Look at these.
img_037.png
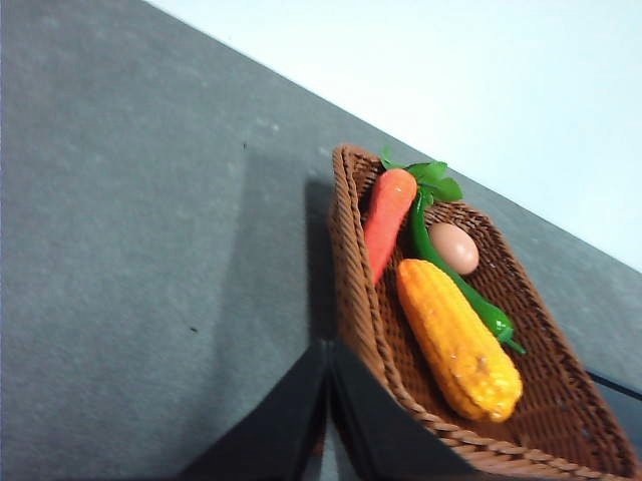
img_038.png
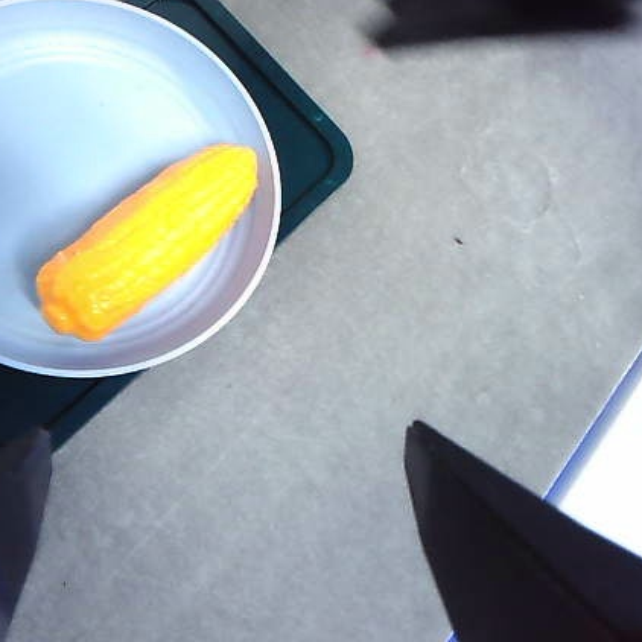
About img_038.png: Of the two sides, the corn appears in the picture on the left.
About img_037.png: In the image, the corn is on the right.
